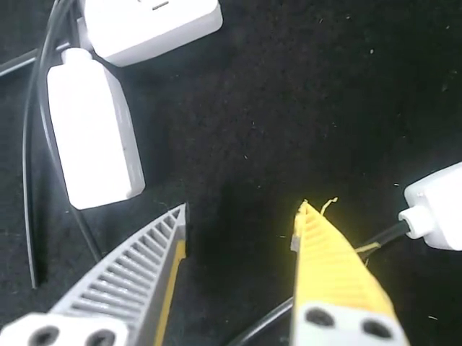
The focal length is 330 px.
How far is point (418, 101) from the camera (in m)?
0.141
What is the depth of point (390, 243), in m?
0.140
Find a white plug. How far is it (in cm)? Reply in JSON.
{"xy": [90, 140], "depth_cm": 11.1}
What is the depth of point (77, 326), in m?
0.063
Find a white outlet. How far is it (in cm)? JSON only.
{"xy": [149, 21], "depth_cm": 11.8}
